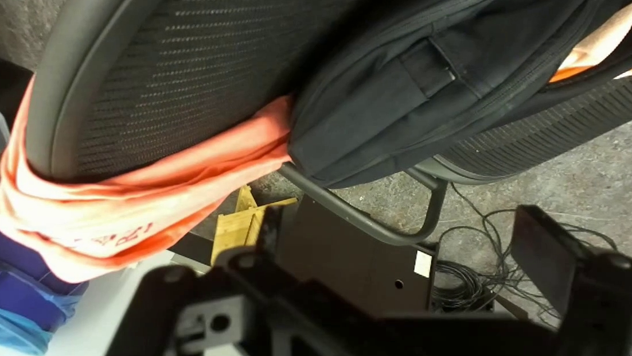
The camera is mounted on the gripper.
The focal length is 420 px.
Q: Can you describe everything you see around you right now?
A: I see a dark mesh chair with an orange-pink cloth draped over it and a black bag beside the cloth. Beyond the chair there is a grey floor with tangled black cables, a dark box-like object with a small white label, and something yellow. Blue fabric shows at the lower left, and blurry dark parts, probably my gripper, are along the bottom edge.
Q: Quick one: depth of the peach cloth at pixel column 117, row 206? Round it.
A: 29 cm
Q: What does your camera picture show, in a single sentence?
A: It shows a tilted view of a mesh chair holding a bag and a bright cloth, with cables and other items on the floor behind it.
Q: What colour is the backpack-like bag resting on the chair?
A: The bag is black.
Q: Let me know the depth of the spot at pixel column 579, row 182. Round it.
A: 135 cm
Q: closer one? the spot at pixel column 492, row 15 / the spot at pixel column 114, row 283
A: The spot at pixel column 492, row 15
